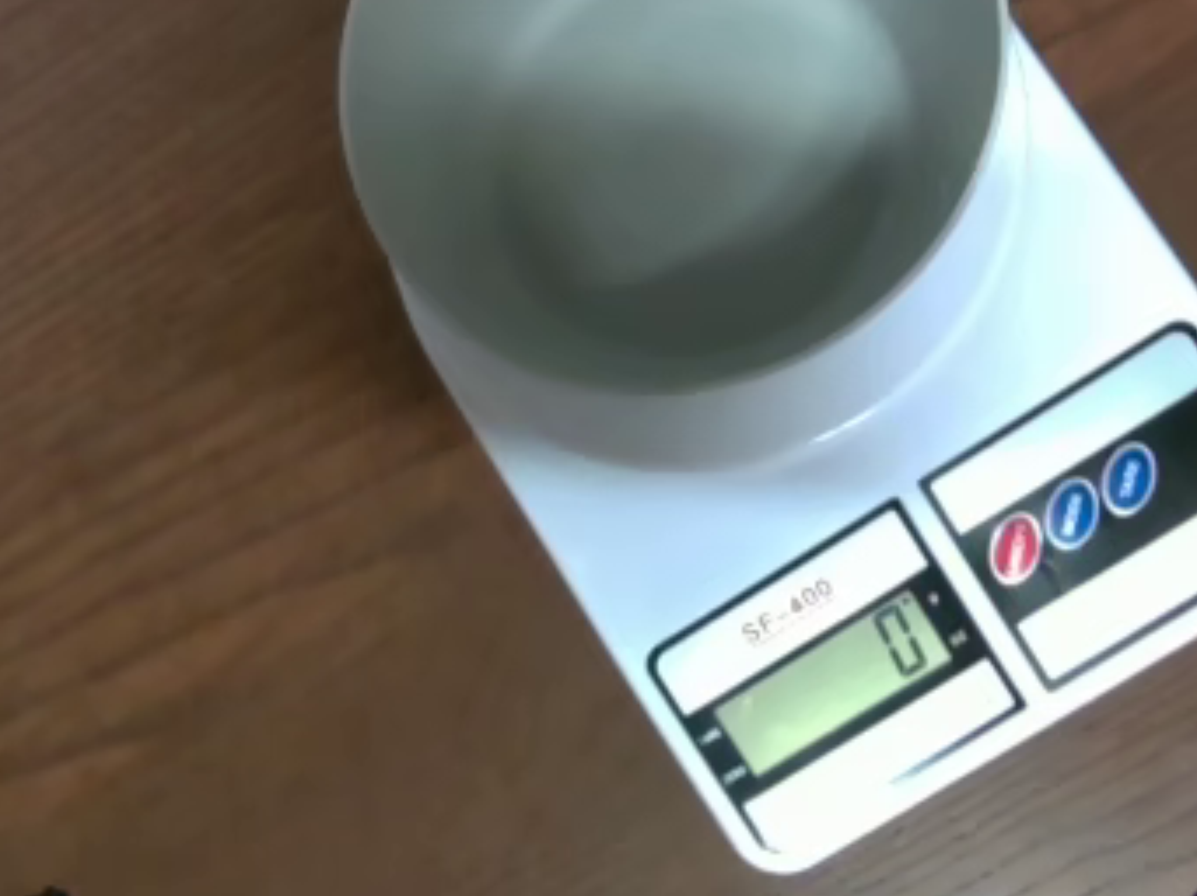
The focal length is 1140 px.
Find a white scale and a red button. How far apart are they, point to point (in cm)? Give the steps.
White scale: pixel (876, 596), depth ≈ 25.5 cm
Red button: pixel (1016, 544), depth ≈ 25.2 cm
Offset in the image plane ≈ 3.3 cm
Depth offset = 25.5 - 25.2 = 0.3 cm
Total distance = sqrt(offset in the image plane^2 + depth offset^2) = sqrt(3.3^2 + 0.3^2) = 3.3 cm
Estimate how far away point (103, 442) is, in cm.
30.4
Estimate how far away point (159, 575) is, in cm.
30.0
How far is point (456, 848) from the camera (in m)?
0.286
